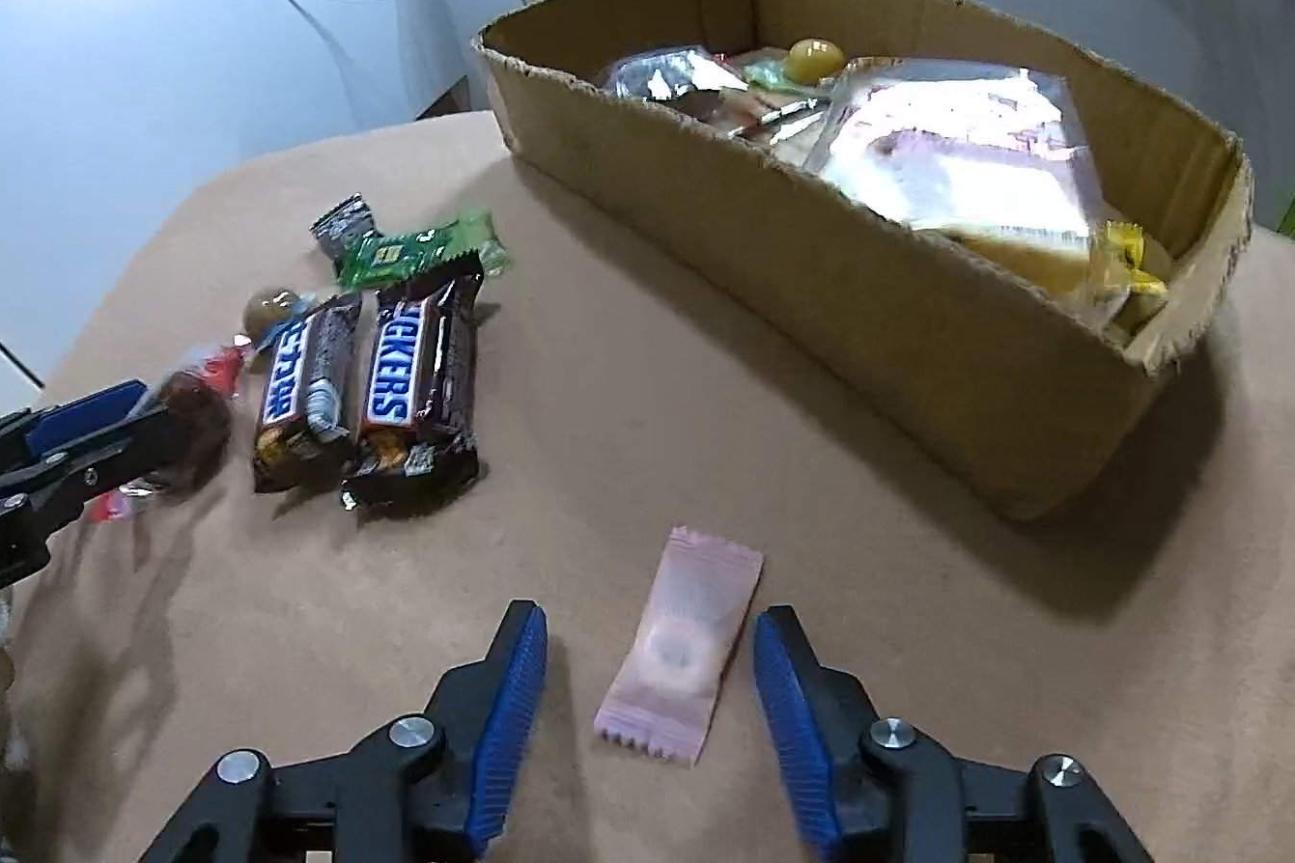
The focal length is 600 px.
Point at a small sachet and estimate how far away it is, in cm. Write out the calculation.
Position in the image: (682, 645)
Endpoints: (637, 629), (730, 662)
Size in the image = √((730 - 637)² + (662 - 629)²) = 99 px
Actual size ≈ 2.1 cm
Depth = focal length · actual size / size in the image = 600 · 2.1 / 99 = 12.7 cm
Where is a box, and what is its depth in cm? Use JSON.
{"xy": [883, 321], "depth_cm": 11.5}
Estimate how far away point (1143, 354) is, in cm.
6.8
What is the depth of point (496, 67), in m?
0.167
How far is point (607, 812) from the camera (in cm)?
10.8
